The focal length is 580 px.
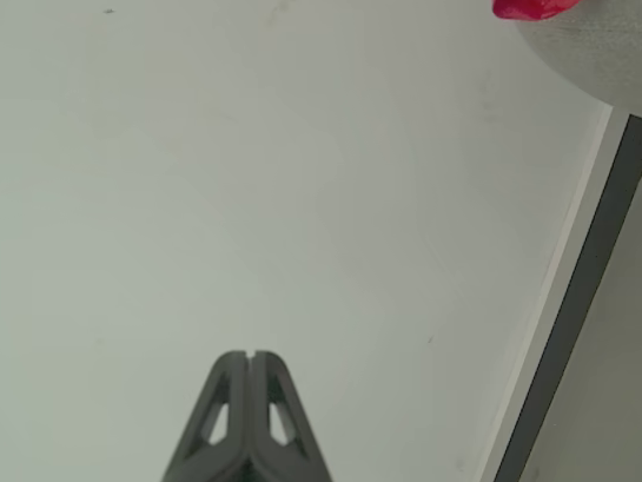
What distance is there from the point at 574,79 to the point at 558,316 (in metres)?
0.454

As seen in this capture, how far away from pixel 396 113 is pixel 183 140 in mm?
227

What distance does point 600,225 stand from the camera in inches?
28.75

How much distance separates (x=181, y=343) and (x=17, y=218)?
237 millimetres

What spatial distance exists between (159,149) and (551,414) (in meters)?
0.637

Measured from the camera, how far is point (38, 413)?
695 mm

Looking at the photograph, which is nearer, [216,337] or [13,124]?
[13,124]

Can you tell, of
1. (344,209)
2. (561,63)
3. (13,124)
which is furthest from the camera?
(344,209)

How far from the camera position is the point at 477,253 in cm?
72.5

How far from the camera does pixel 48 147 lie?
0.594 metres

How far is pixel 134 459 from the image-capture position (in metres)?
0.742

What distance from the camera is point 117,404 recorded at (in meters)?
0.710

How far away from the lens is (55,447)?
71.6 centimetres

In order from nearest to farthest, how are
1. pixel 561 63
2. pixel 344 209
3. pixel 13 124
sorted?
1. pixel 561 63
2. pixel 13 124
3. pixel 344 209

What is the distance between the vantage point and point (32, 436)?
0.703m

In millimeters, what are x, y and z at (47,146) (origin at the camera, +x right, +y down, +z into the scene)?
(-286, -100, 594)

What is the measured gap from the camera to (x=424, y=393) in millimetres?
784

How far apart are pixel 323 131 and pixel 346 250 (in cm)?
13.9

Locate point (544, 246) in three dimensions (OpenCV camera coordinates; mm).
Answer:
(269, 9, 738)

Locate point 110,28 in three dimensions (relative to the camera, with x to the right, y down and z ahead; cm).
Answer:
(-20.5, -20.4, 57.0)

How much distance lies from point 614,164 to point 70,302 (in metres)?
0.646

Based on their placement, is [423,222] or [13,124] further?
[423,222]
